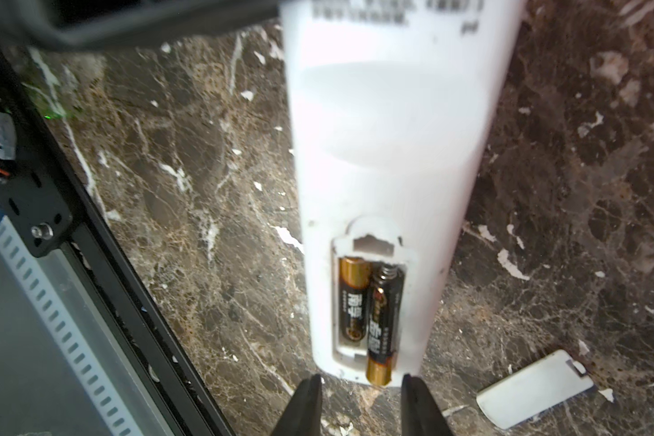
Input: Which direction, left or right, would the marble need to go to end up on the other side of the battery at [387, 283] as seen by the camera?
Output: Left
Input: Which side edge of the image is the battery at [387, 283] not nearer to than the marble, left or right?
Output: Right
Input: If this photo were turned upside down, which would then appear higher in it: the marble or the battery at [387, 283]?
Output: The battery
